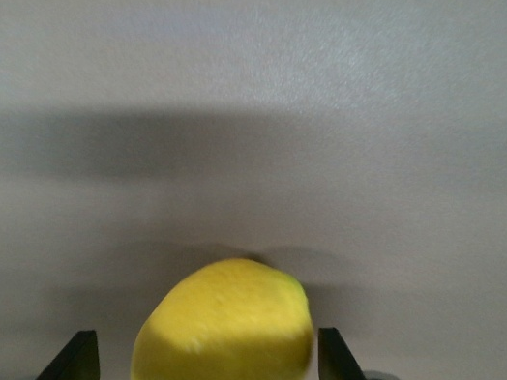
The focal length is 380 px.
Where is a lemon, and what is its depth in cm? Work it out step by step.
Pixel: (222, 355)
Opposite edges: (134, 343), (312, 343)
Apparent span = 312 - 134 = 178 px
Real span ≈ 6.3 cm
Depth = focal length · real span / apparent span = 380 · 6.3 / 178 = 13.4 cm
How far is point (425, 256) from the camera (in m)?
0.151
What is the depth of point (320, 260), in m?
0.153
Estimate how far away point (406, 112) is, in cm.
14.1
